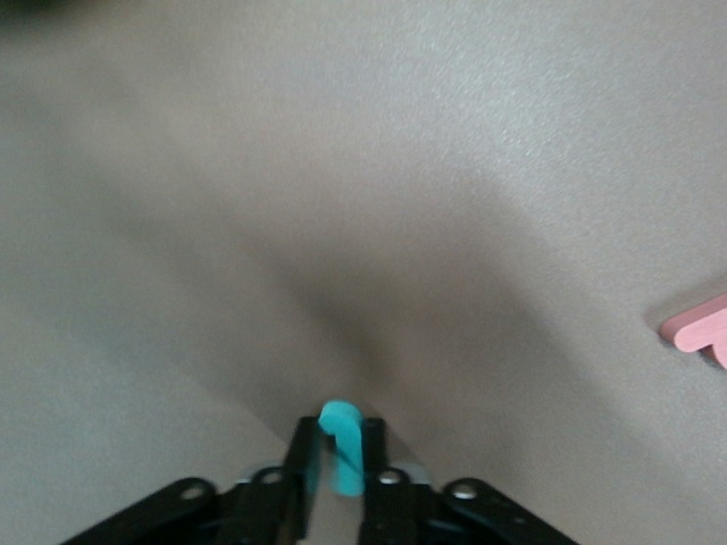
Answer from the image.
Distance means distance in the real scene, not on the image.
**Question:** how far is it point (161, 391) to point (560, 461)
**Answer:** 0.146m

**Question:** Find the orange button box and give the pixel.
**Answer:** I don't see the orange button box anywhere in the frame.

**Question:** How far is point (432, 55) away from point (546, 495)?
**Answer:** 0.151m

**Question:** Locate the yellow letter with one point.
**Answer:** This photo doesn't show any yellow letter.

